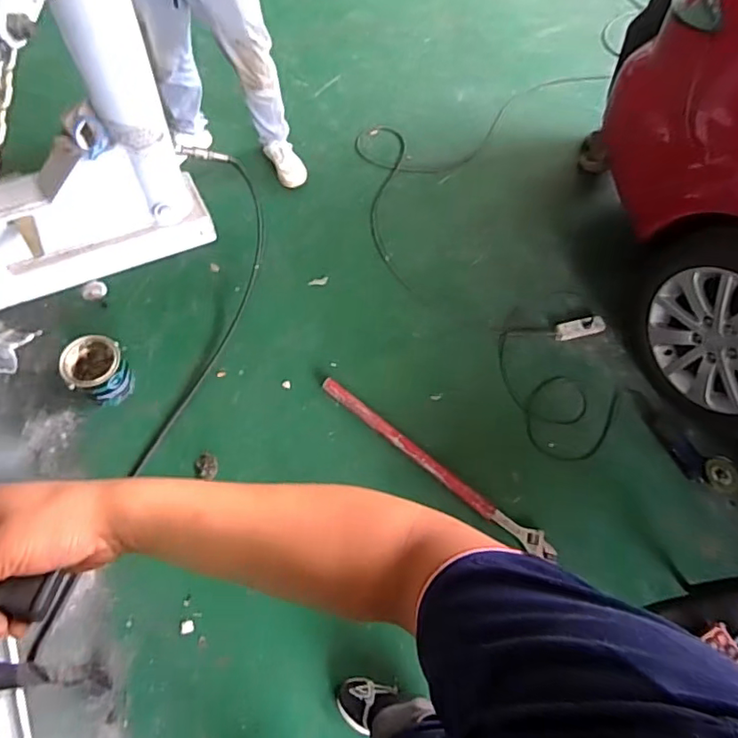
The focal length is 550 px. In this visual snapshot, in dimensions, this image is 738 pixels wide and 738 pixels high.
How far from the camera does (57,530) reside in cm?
37.6

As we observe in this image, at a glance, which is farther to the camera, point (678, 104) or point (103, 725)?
point (678, 104)

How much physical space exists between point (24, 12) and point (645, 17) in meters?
1.89

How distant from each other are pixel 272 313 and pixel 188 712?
1.11 meters

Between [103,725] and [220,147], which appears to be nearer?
[103,725]

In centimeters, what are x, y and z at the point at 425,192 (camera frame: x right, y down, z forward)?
(21.4, -67.0, 207.8)

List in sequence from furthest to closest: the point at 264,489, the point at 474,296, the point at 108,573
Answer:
the point at 474,296 > the point at 108,573 > the point at 264,489

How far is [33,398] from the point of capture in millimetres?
1637

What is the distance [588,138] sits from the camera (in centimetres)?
223.7

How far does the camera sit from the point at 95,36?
3.250 ft

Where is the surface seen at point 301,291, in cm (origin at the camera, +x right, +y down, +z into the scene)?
(-22.4, -26.0, 182.8)

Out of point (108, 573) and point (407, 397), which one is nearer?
point (108, 573)

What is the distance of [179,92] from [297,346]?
98.1 centimetres

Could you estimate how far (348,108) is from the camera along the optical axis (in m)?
2.31

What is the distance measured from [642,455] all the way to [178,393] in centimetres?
143.7

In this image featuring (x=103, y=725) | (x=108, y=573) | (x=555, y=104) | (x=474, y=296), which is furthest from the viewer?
(x=555, y=104)

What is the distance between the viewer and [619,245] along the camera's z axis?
1.91 meters

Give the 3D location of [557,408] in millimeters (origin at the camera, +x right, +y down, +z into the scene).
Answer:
(588, 123, 1705)

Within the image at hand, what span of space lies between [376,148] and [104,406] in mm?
1412

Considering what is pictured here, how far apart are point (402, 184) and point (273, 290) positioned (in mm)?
699

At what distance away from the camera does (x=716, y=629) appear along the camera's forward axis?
1.02m

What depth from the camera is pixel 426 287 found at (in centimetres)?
191.5

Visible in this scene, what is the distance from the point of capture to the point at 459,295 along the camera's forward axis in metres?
1.88
